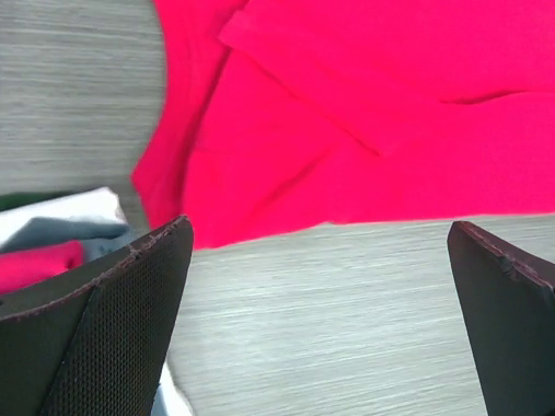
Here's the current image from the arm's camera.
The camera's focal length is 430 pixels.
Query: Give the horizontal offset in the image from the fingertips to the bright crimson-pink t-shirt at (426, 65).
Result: right 8.2 cm
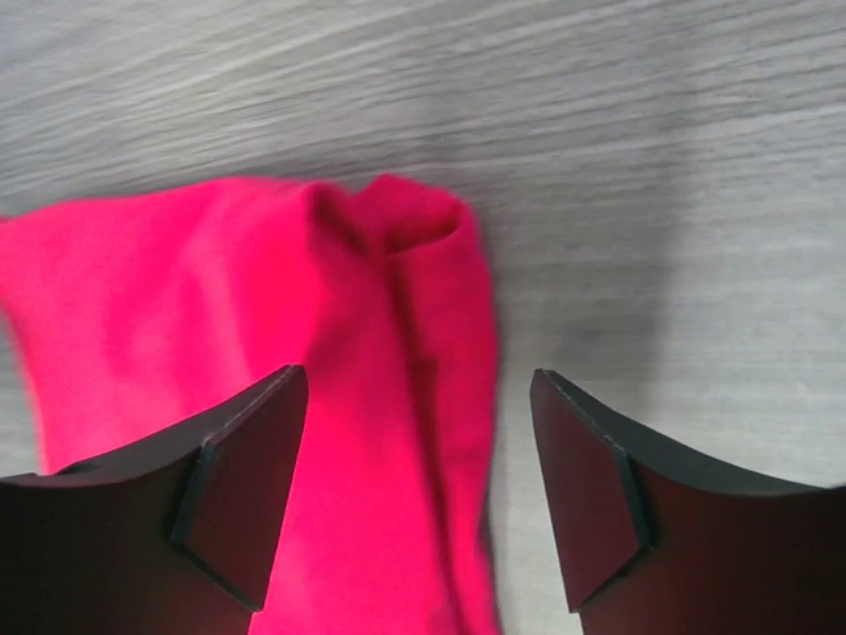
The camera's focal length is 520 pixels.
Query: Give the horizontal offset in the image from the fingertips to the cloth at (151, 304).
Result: left 9.5 cm
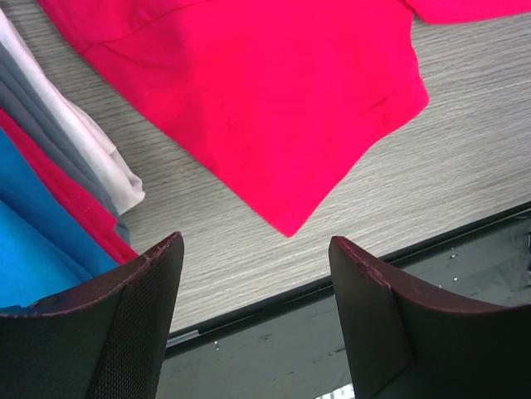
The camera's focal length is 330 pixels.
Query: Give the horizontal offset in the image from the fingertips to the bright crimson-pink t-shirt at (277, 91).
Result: right 1.2 cm
